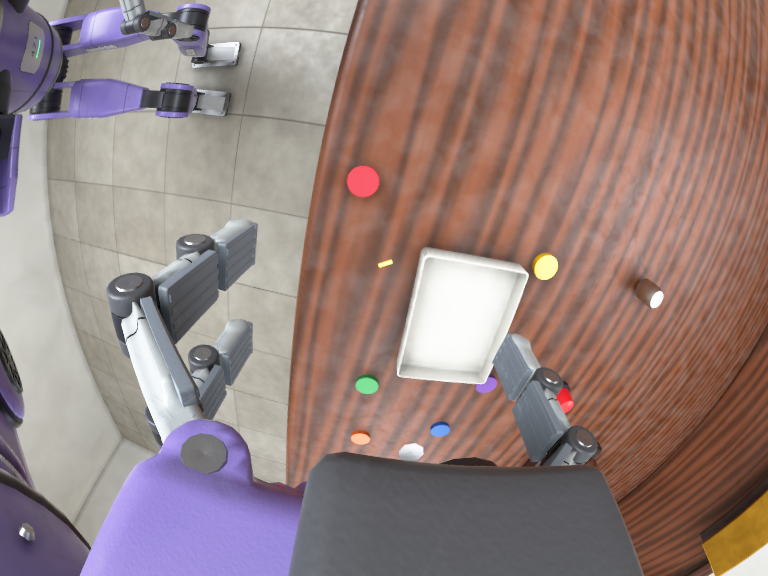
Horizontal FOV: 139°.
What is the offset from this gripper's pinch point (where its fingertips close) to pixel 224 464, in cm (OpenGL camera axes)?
(-2.2, -0.9, 11.5)

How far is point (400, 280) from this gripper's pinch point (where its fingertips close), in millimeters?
324

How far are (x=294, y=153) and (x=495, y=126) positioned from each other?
35.12 inches

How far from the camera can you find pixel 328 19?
82.9 cm

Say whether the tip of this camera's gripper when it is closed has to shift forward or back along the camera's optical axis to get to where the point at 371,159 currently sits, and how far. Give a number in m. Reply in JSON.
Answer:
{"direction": "forward", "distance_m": 0.241}

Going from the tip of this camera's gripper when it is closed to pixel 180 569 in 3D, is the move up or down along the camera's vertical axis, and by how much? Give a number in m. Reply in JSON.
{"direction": "down", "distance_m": 0.016}

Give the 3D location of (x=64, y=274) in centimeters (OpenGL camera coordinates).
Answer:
(-208.3, 8.8, -131.3)

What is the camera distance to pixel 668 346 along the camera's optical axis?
1.765 ft

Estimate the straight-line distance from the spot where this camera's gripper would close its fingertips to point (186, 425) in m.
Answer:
0.12

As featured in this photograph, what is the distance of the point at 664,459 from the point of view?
2.719 ft

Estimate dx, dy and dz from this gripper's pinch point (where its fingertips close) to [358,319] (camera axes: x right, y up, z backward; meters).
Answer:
(-0.039, -0.034, -0.354)

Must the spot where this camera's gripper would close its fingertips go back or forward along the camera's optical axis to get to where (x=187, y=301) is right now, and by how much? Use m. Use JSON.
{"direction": "back", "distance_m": 0.070}

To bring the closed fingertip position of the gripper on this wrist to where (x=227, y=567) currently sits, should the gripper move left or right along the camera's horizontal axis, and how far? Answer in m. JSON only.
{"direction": "left", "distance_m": 0.017}

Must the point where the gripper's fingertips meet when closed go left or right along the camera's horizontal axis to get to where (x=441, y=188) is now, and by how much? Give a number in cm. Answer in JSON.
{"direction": "right", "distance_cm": 8.0}

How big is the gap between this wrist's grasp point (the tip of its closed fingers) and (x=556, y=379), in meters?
0.09

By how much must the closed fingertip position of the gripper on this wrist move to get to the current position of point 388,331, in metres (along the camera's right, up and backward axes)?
(0.009, -0.054, -0.364)

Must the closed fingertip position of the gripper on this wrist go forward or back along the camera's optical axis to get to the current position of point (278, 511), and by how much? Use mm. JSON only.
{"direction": "back", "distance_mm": 120}

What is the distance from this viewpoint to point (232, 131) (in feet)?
3.34

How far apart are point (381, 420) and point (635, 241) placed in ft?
1.98

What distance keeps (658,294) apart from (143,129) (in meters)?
1.78
